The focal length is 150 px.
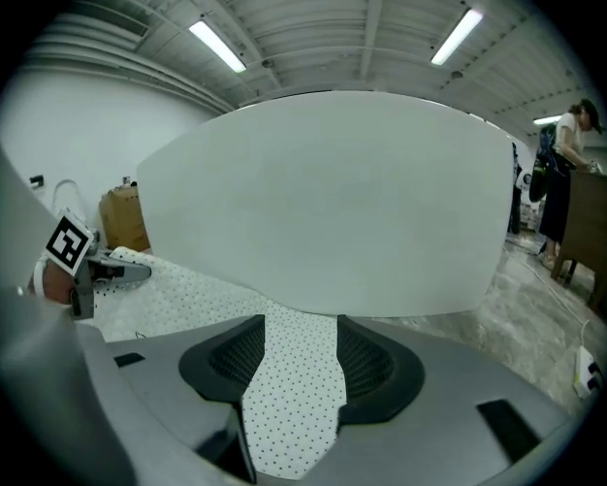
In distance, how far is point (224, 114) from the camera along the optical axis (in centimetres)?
25.7

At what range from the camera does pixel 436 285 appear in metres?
0.289

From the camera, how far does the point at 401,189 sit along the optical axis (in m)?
0.246

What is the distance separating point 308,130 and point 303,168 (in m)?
0.078

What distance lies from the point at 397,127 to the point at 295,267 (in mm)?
366

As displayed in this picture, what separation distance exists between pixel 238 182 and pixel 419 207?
1.286ft

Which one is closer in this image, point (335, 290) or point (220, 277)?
point (335, 290)

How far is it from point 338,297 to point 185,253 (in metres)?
0.487

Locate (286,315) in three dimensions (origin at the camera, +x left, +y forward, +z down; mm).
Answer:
(44, 360, 190)

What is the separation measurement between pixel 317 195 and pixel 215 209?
0.835ft

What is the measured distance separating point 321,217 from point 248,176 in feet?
0.600

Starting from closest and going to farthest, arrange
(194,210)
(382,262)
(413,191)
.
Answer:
(413,191) → (382,262) → (194,210)

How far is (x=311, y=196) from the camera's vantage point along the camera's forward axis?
11.21 inches

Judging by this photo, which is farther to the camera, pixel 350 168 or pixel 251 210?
pixel 251 210

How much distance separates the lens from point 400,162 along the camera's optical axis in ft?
0.756

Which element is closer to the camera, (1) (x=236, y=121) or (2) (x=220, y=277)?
(1) (x=236, y=121)

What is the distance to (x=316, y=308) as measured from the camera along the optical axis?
36.9 cm

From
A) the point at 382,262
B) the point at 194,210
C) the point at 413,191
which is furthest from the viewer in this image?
the point at 194,210

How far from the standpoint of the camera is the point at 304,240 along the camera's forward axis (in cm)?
31.5

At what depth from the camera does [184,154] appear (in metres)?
0.304

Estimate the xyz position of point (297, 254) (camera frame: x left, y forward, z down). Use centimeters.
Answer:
(1.4, 32.9, 2.6)

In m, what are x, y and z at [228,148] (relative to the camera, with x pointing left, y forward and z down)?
(0.173, 0.282, -0.216)

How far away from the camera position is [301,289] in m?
0.358
